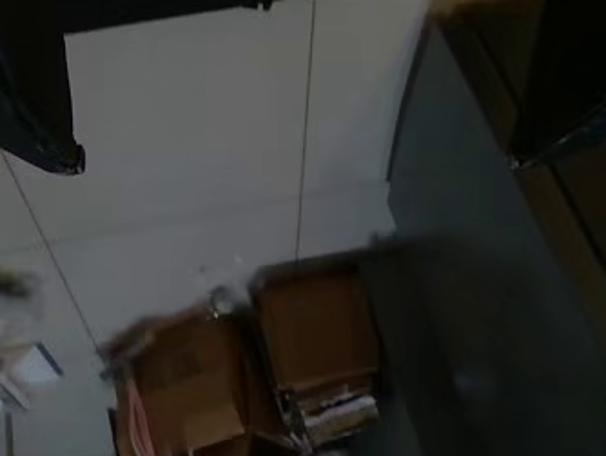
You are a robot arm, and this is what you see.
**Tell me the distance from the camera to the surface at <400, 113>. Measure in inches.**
53.3 inches.

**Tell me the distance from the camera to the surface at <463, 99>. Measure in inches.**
42.2 inches.

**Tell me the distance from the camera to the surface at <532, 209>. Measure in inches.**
37.1 inches.

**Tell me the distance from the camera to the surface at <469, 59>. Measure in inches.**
42.4 inches.

